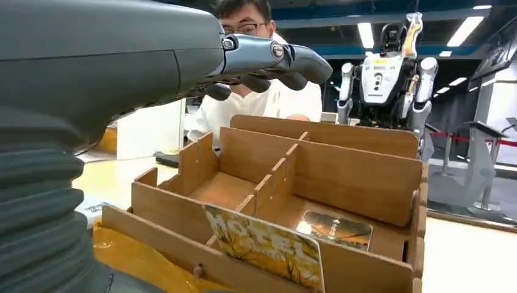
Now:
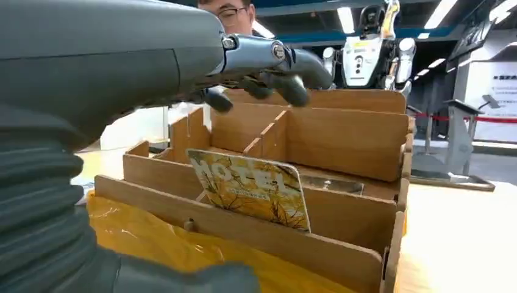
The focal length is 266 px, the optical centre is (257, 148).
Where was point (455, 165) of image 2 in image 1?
[475, 189]
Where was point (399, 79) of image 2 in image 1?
[419, 99]
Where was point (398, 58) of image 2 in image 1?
[418, 77]
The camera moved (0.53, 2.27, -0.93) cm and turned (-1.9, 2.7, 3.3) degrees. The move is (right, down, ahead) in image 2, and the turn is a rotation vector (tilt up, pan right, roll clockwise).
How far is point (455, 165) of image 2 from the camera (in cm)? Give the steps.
Same point in image 1: (475, 189)
Lens distortion: small
With the camera's turn undone = (475, 189) rotated by (1.9, -2.7, -3.3) degrees = (456, 167)
Parallax in y = 167 - 165 = 2 px, too small to triangulate
Depth by eye: about 300.5 cm
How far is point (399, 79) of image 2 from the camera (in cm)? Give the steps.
Same point in image 1: (419, 99)
Lens distortion: small
With the camera's turn undone = (419, 99) rotated by (1.9, -2.7, -3.3) degrees = (400, 83)
Parallax in y = 83 - 79 = 4 px, too small to triangulate
Depth by eye: about 184.8 cm
